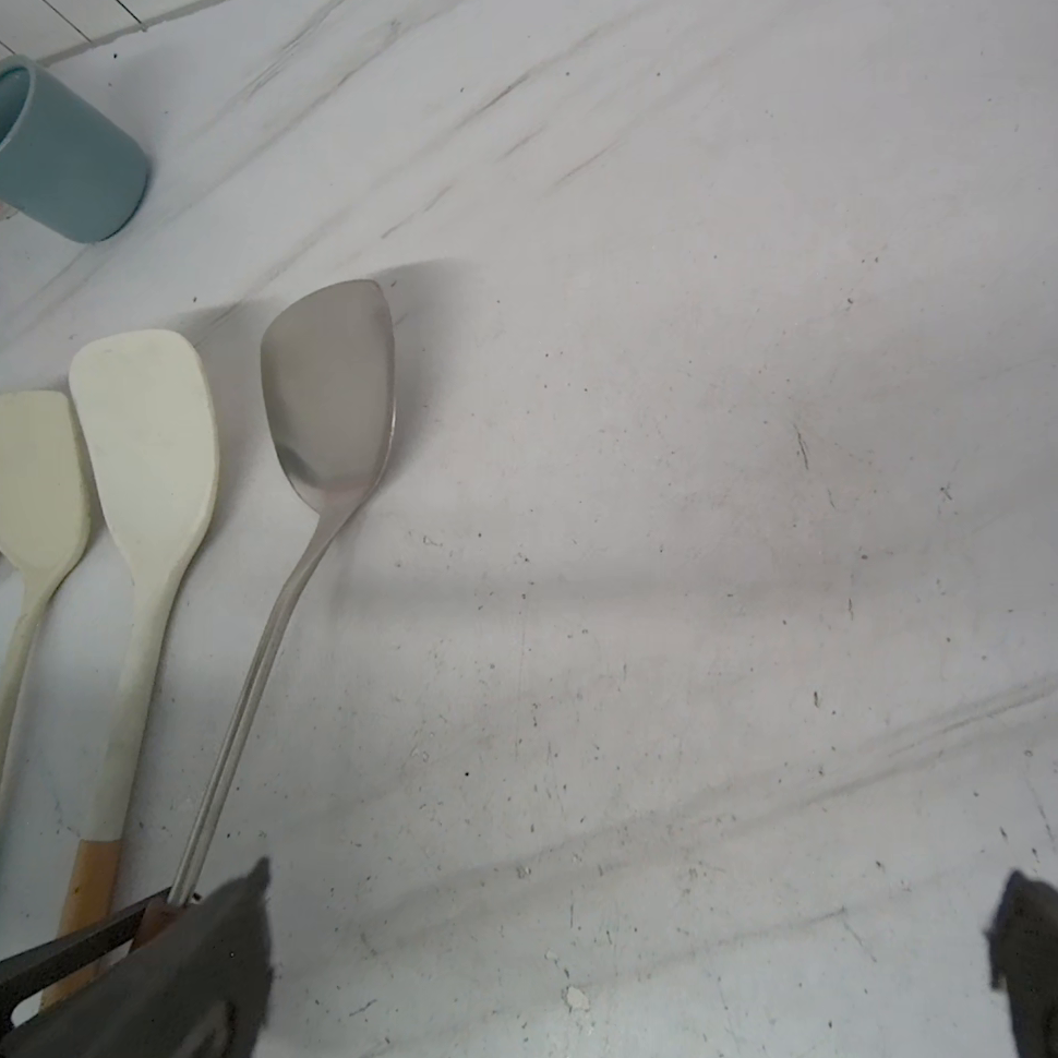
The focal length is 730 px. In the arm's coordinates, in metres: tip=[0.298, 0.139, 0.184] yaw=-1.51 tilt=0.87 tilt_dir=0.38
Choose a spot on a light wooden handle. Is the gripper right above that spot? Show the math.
Light wooden handle: at (95, 873)
Where the gripper would land: (815, 840)
Error right in the picture ≈ -0.317 m
Error up in the picture ≈ -0.020 m
Picture right, in the arm's axes = (cos(yaw), sin(yaw)) = (cos(-1.51), sin(-1.51)) = (0.061, -0.998)
Picture up, in the arm's axes = (-sin(yaw), cos(yaw)) = (0.998, 0.061)
Move = error right × picture right + error up × picture up = -0.317 × (0.061, -0.998) + (-0.020) × (0.998, 0.061) = (-0.039, 0.315) m
Goal = tip + move = (0.298, 0.139) + (-0.039, 0.315) = (0.259, 0.454) m
Distance to move = √((-0.039)² + 0.315²) = 0.317 m
Lined up (within 0.02 m)? 0.317 ≥ 0.02, so no
